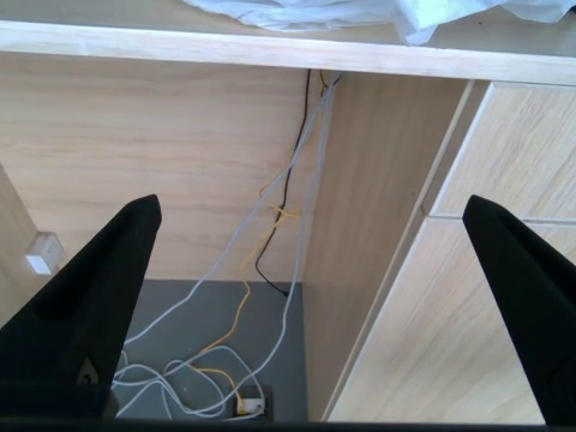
the spot at pixel x=268, y=280 minus the spot at pixel x=541, y=297 depth (centimeters) = 113
distance from camera to the spot at pixel x=293, y=389 (centimeters) = 104
estimated depth of the spot at pixel x=238, y=185 (centimeters) = 97
front-most of the spot at pixel x=480, y=397, the spot at pixel x=307, y=335 = spot at pixel x=480, y=397
the spot at pixel x=243, y=190 depth from viewpoint (centimeters) = 98
